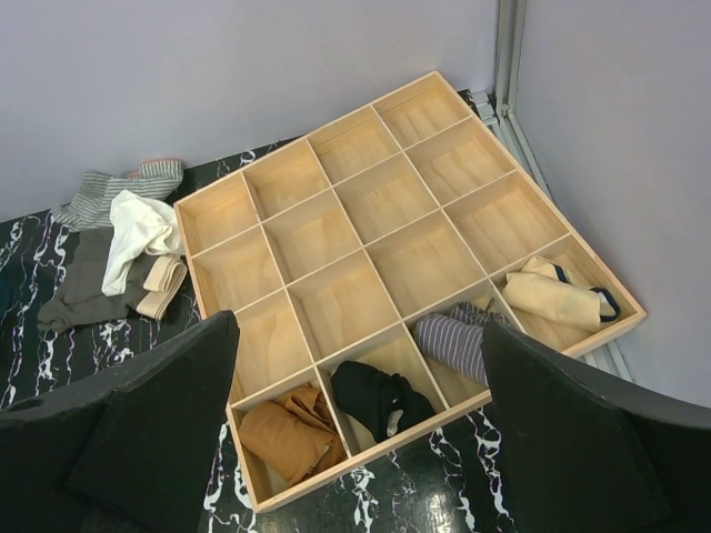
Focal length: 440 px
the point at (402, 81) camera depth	26.1 inches
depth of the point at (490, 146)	23.0 inches
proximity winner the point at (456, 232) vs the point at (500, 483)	The point at (500, 483)
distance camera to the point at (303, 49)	23.2 inches
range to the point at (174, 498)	4.0 inches
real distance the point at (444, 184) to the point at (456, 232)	4.3 inches
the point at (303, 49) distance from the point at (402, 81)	6.3 inches
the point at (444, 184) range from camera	23.8 inches
